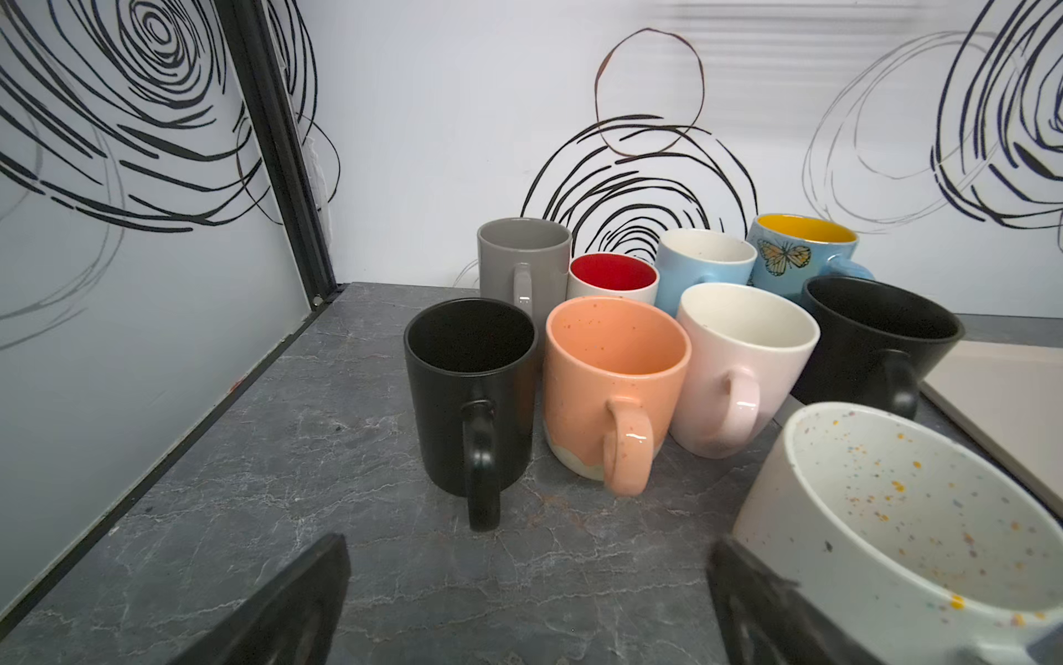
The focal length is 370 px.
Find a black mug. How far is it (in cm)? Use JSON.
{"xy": [470, 340], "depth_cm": 26.4}
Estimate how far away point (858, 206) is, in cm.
46.1
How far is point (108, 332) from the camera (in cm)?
27.7
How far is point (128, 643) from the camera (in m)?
0.178
